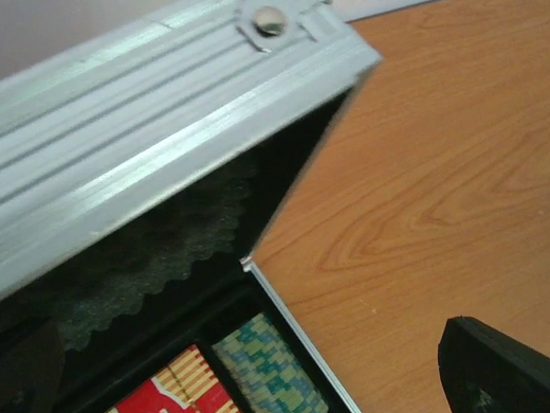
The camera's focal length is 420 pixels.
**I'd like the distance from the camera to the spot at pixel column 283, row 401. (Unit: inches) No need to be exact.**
9

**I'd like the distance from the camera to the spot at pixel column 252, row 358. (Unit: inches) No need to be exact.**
10

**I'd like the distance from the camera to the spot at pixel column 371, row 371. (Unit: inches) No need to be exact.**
12

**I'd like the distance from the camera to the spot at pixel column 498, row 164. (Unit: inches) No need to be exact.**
15

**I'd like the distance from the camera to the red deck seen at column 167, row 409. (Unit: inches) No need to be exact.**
9

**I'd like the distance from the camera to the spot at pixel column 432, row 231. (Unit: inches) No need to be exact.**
13

